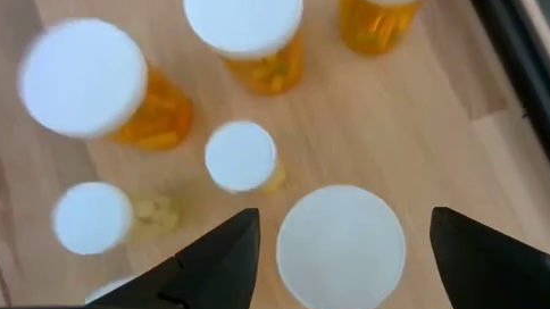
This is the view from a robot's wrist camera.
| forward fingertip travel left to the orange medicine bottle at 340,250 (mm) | 12 |
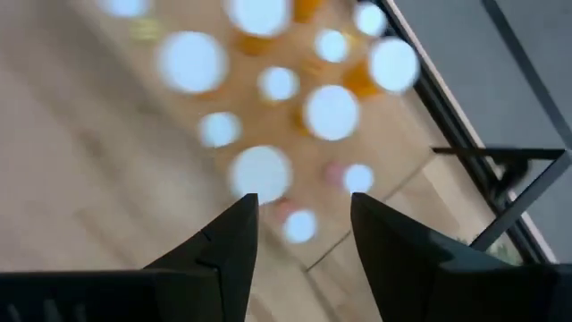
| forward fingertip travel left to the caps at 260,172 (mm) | 104 |
